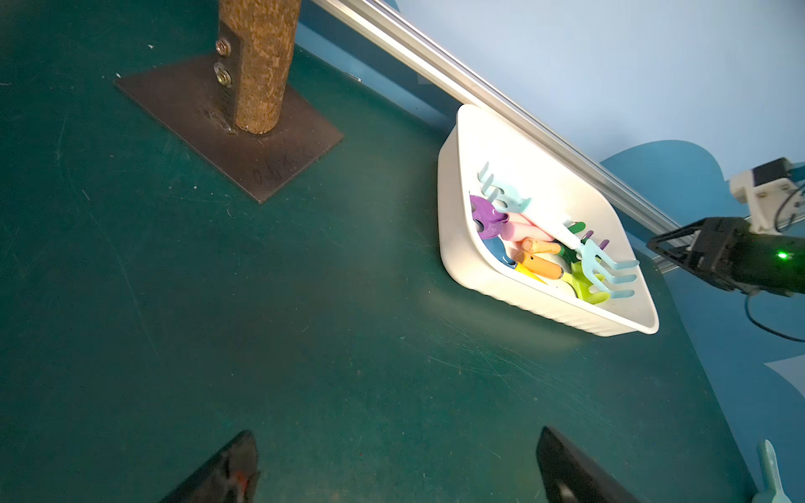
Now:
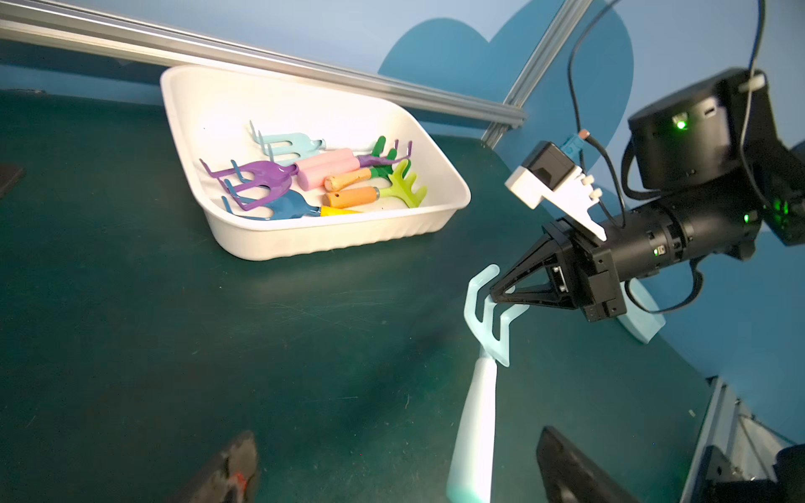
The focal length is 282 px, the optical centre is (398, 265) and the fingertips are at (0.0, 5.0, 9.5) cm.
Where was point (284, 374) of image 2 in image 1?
[454, 397]
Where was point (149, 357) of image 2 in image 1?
[375, 322]
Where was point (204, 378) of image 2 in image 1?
[403, 363]
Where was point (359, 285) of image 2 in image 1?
[524, 350]
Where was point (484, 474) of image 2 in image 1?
out of view
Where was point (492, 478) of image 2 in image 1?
out of view
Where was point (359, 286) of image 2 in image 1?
[523, 351]
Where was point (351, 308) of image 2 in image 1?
[513, 368]
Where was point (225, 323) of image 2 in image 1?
[425, 325]
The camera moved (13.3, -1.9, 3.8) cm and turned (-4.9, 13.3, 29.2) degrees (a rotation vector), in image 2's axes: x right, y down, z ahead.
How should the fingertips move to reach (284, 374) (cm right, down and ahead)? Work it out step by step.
Same point in image 1: (454, 397)
Lens distortion: small
With the camera's turn undone = (454, 397) rotated by (4.9, -13.3, -29.2) degrees = (437, 340)
Disparity in x = 437 − 284 = 153 px
Pixels from centre = 437 − 398 = 39 px
Depth = (focal length × move right − pixels from centre × move ahead) ÷ disparity = (282 × 13.3 − 39 × 3.8) ÷ 153 = (3750.6 − 148.2) ÷ 153 = 3602.4 ÷ 153 = 23.5 cm
Right of the camera ≈ -9.5 cm
Down from the camera ≈ 8.4 cm
Offset = (right, down, depth) − fingertips = (-9.5, 8.4, 23.5) − (0.0, 5.0, 9.5) = (-9.5, 3.4, 14.0) cm
Is that point where the fingertips would close? no
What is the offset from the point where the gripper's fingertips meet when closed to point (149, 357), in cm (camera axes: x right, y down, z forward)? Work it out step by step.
Same point in image 1: (375, 322)
Lens distortion: small
With the camera's turn undone = (375, 322) rotated by (4.9, -13.3, -29.2) degrees = (336, 320)
Disparity in x = 336 − 149 = 187 px
Pixels from centre = 336 − 398 = -62 px
Depth = (focal length × move right − pixels from centre × move ahead) ÷ disparity = (282 × 13.3 − (-62) × 3.8) ÷ 187 = (3750.6 − (-235.6)) ÷ 187 = 3986.2 ÷ 187 = 21.3 cm
Right of the camera ≈ -18.9 cm
Down from the camera ≈ 6.4 cm
Offset = (right, down, depth) − fingertips = (-18.9, 6.4, 21.3) − (0.0, 5.0, 9.5) = (-18.9, 1.4, 11.8) cm
Is that point where the fingertips would close? no
